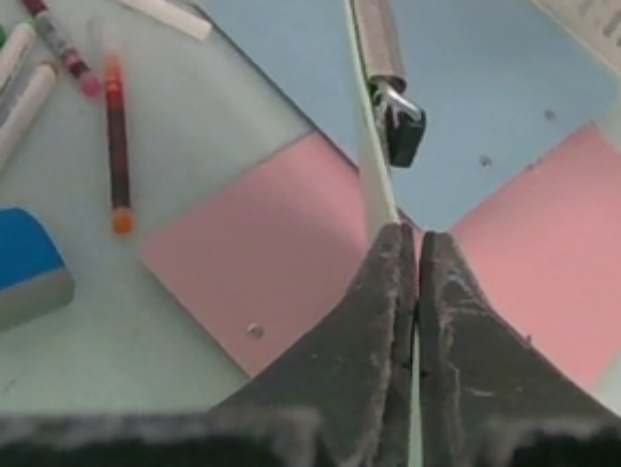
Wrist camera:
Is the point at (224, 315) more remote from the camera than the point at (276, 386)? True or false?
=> True
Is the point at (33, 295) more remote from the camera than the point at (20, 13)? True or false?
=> False
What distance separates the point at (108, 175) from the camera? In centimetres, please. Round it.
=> 51 centimetres
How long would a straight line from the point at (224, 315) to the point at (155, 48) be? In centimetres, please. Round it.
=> 18 centimetres
